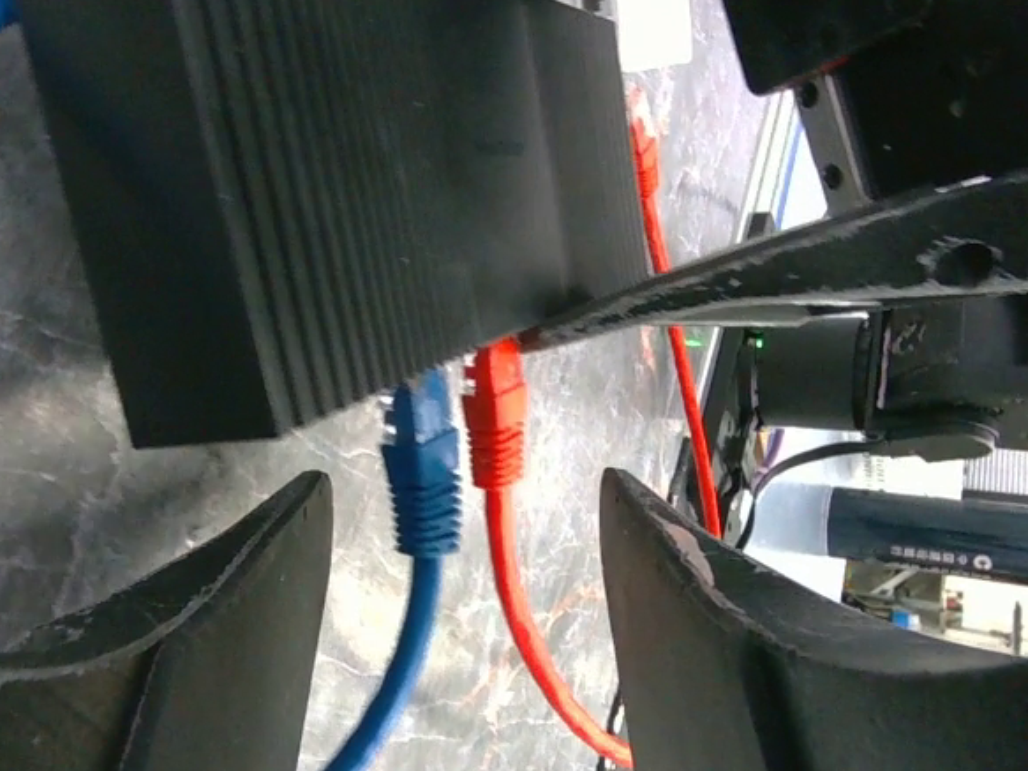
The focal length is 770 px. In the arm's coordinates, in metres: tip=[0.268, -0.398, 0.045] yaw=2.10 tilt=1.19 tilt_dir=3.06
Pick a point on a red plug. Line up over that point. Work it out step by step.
Red plug: pixel (494, 403)
Where the gripper would land: (324, 471)
Error right in the picture ≈ 0.008 m
Error up in the picture ≈ 0.015 m
Picture right, in the arm's axes = (cos(yaw), sin(yaw)) = (cos(2.10), sin(2.10)) = (-0.505, 0.863)
Picture up, in the arm's axes = (-sin(yaw), cos(yaw)) = (-0.863, -0.505)
Move = error right × picture right + error up × picture up = 0.008 × (-0.505, 0.863) + 0.015 × (-0.863, -0.505) = (-0.017, -0.001) m
Target = tip + move = (0.268, -0.398) + (-0.017, -0.001) = (0.251, -0.399) m
Length of the move = √((-0.017)² + (-0.001)²) = 0.017 m
Lined up already (within 0.02 m)? 0.017 < 0.02, so yes
